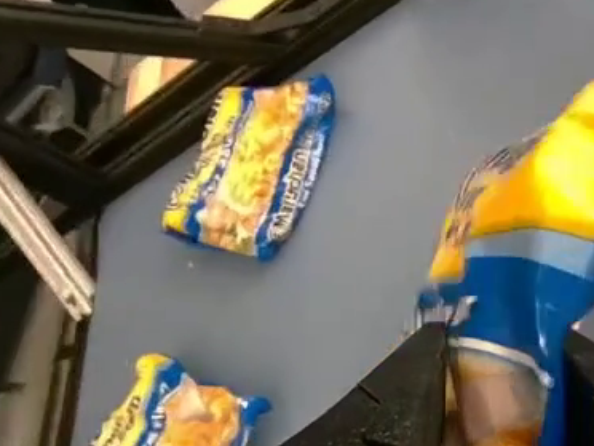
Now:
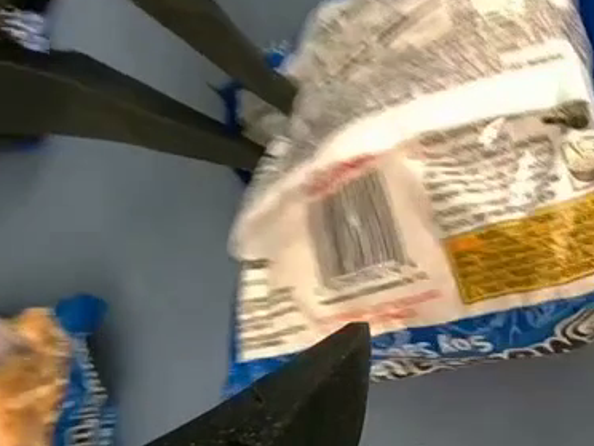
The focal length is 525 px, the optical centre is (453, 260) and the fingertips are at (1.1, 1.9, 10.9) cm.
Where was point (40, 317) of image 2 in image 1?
[225, 399]
